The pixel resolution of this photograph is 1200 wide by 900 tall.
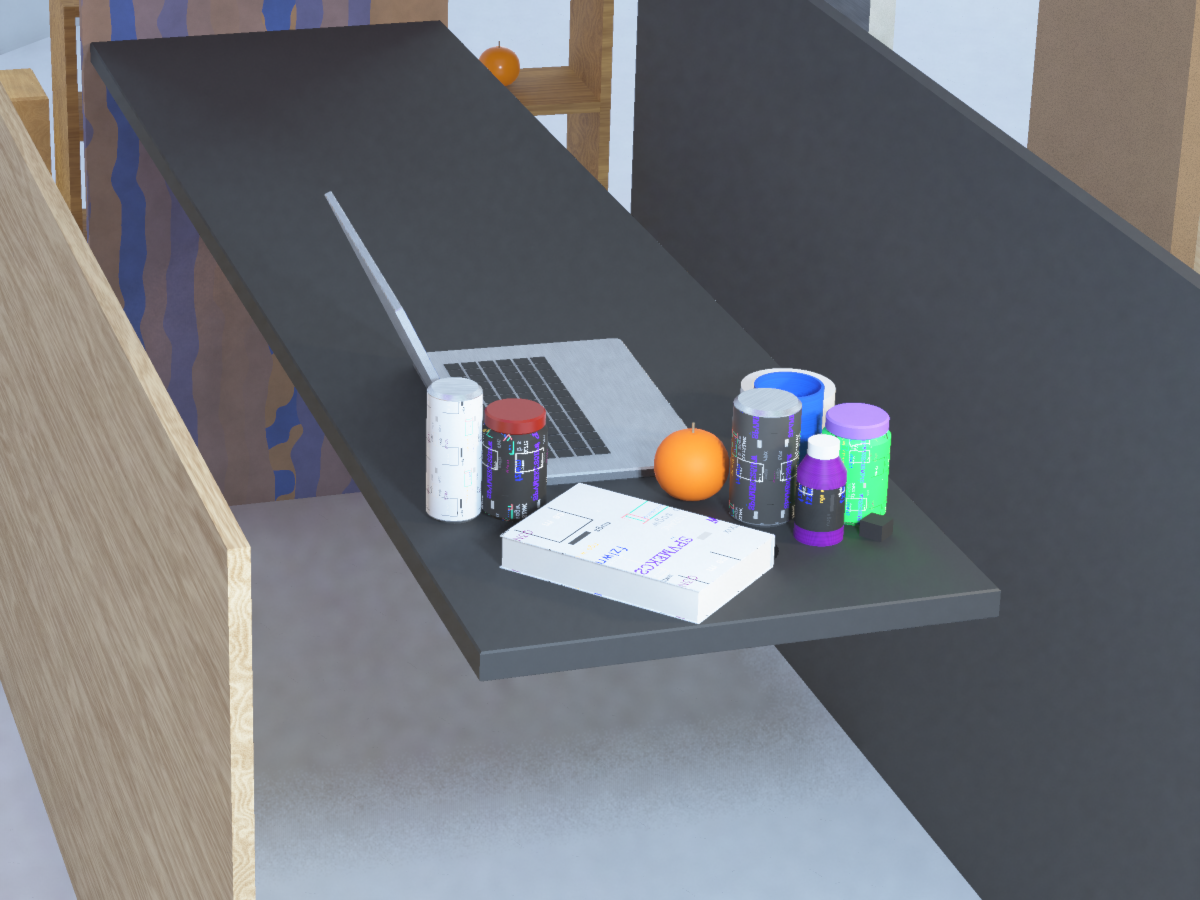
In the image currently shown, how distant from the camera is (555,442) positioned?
3366 mm

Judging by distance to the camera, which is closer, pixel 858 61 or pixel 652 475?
pixel 652 475

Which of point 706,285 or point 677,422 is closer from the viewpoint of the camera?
point 677,422

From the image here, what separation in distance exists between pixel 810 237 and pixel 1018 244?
635mm

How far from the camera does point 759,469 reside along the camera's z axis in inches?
125.72

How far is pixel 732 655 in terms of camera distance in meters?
4.58

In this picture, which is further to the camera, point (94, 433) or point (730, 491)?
point (94, 433)

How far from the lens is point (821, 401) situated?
3.26m

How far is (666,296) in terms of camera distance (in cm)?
378.8

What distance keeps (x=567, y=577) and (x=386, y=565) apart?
1.74 meters

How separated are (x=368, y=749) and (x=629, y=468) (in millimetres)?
1104

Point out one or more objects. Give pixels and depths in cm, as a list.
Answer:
- book (638, 552): 308.3 cm
- can (764, 457): 318.8 cm

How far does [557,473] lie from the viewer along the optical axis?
10.811ft

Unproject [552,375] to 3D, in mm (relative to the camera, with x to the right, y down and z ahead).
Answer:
(-50, -79, 3527)

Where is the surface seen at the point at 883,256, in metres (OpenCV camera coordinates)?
(0.348, -0.238, 4.095)

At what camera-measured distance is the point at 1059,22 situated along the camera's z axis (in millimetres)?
5078

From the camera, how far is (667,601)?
303.6 centimetres

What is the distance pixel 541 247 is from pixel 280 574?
101.8cm
